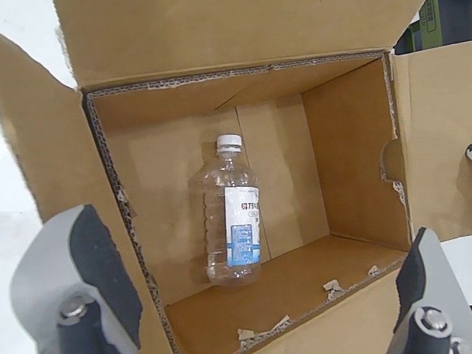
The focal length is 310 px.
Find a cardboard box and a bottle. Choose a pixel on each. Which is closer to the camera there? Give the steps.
Cardboard box: pixel (253, 4), depth ≈ 20.4 cm
Bottle: pixel (229, 185), depth ≈ 37.5 cm
Depths: 20.4 < 37.5
Answer: cardboard box
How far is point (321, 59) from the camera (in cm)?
29.2
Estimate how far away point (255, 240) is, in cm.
37.7
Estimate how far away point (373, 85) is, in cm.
35.3
